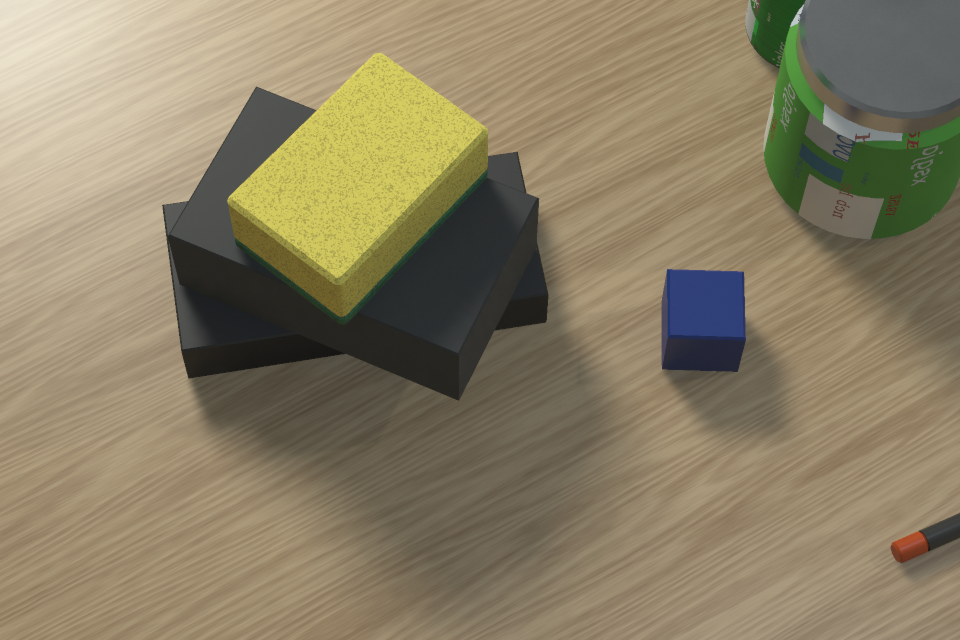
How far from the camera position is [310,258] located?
86.1cm

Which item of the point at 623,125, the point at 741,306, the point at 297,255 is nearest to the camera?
the point at 297,255

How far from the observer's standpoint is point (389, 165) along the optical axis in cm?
88.0

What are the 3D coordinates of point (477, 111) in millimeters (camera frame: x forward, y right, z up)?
(1019, -1, 95)

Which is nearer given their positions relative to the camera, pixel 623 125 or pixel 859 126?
pixel 859 126

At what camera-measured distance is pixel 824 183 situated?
954mm

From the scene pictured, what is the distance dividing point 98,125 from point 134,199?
0.043 m

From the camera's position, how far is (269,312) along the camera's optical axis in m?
0.929

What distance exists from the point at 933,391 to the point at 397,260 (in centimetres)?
24.3

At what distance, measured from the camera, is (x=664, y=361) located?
95.2 centimetres

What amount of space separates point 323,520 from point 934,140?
297 mm

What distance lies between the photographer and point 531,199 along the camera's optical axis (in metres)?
0.915

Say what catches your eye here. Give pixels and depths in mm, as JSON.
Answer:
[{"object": "sponge", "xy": [359, 187], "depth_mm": 875}]

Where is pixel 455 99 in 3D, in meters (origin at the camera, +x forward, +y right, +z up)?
(1.021, -0.011, 0.101)

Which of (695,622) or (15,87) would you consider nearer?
(695,622)

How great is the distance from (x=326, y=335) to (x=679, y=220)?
175 mm

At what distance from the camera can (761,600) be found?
91.4 centimetres

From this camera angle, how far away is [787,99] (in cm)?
94.0
